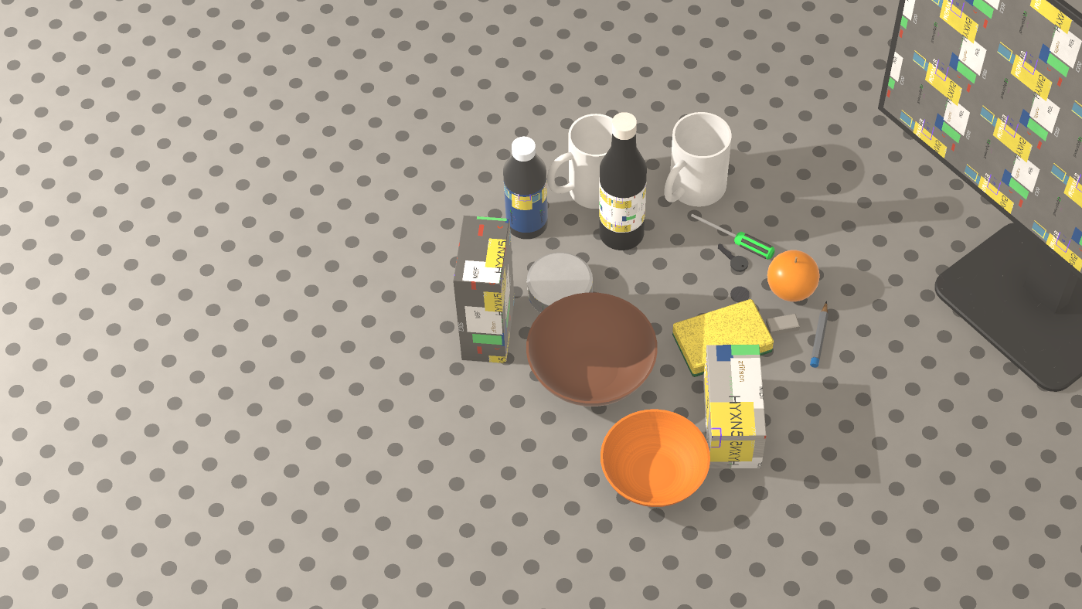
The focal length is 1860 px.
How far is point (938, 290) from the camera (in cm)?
240.4
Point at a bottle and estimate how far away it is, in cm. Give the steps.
Position in the image: (525, 190)
Endpoints: (503, 189), (547, 187)
Span in the image = sqrt((547 - 503)^2 + (189 - 187)^2) = 44 px
Physical span: about 5.6 cm
Distance from the camera = focal length * physical span / span in the image = 1860 * 5.6 / 44 = 236.7 cm
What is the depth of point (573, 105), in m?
2.600
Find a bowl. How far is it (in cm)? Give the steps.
Position in the image: (591, 348)
Endpoints: (548, 391), (634, 306)
Span in the image = sqrt((634 - 548)^2 + (391 - 306)^2) = 121 px
Physical span: about 15.4 cm
Distance from the camera = focal length * physical span / span in the image = 1860 * 15.4 / 121 = 236.7 cm
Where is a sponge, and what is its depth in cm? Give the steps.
Position in the image: (721, 331)
Endpoints: (680, 351), (765, 324)
Span in the image = sqrt((765 - 680)^2 + (351 - 324)^2) = 89 px
Physical span: about 11.5 cm
Distance from the camera = focal length * physical span / span in the image = 1860 * 11.5 / 89 = 240.3 cm
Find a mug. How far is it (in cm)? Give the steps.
Position in the image: (584, 159)
Endpoints: (571, 196), (588, 114)
Span in the image = sqrt((588 - 571)^2 + (196 - 114)^2) = 84 px
Physical span: about 11.5 cm
Distance from the camera = focal length * physical span / span in the image = 1860 * 11.5 / 84 = 254.6 cm
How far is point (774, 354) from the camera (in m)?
2.367
